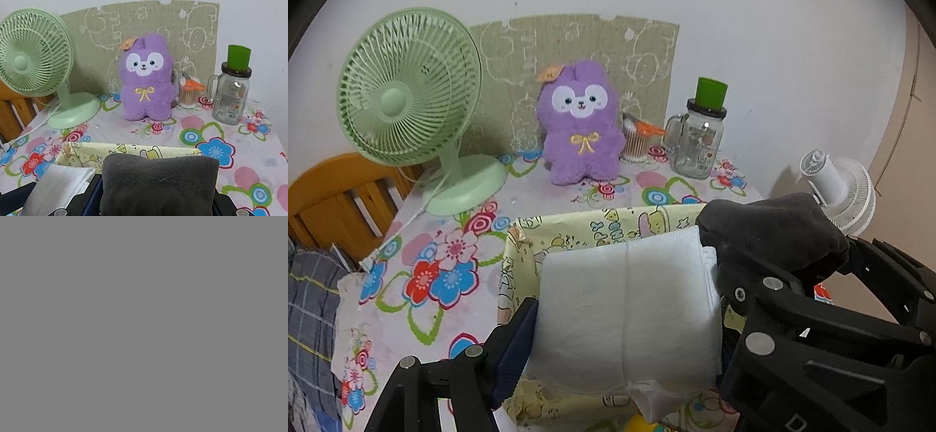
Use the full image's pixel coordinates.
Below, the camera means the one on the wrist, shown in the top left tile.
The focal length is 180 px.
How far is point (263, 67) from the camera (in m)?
0.431
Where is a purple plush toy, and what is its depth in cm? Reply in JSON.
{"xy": [145, 78], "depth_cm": 39.9}
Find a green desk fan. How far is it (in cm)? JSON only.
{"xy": [36, 63], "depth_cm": 28.7}
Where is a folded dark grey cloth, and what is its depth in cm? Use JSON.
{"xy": [158, 189], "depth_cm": 8.5}
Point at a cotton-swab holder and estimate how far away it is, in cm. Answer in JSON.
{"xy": [189, 96], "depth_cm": 45.2}
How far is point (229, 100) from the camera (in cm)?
37.3
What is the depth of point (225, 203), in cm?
8.3
